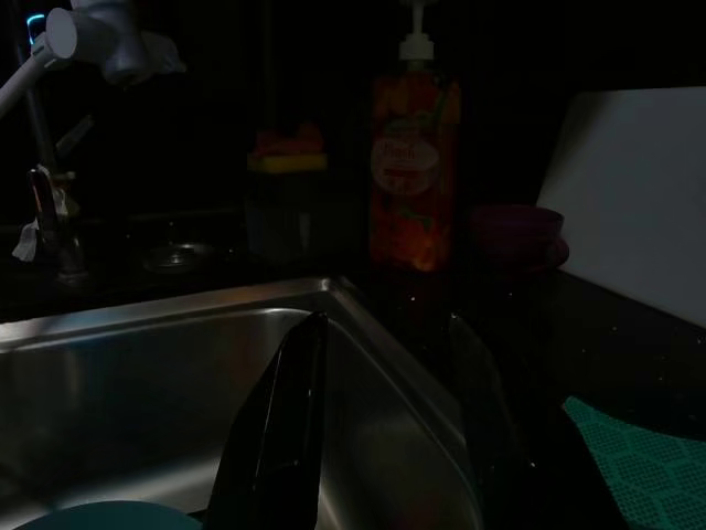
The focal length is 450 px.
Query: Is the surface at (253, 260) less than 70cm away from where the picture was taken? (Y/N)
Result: Y
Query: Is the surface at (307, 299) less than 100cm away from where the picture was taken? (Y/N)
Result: Y
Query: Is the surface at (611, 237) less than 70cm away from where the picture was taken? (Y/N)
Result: Y
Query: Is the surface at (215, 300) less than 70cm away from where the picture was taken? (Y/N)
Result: Y
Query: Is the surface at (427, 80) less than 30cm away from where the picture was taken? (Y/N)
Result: N
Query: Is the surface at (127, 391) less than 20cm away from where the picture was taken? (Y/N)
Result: N
